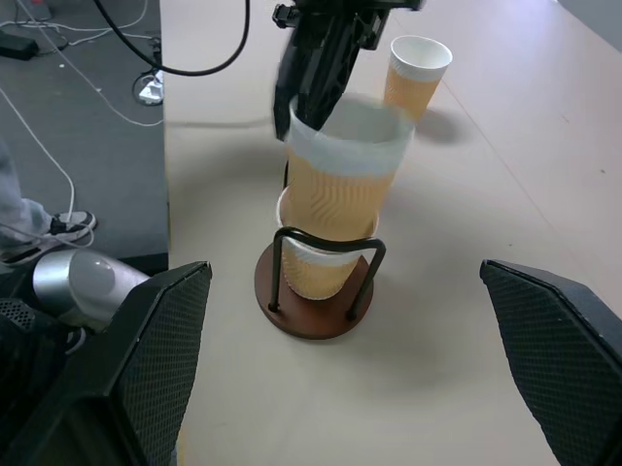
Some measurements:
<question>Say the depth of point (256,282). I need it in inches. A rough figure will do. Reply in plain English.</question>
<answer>The distance from the camera to point (256,282) is 13 inches.</answer>
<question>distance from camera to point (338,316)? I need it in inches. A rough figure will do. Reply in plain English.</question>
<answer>Measured from the camera, point (338,316) is 13 inches away.</answer>
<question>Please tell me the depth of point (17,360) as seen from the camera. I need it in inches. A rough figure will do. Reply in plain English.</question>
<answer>The camera's distance to point (17,360) comes out to 14 inches.</answer>
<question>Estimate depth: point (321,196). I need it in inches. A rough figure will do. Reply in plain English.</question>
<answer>The scene depth at point (321,196) is 9 inches.</answer>
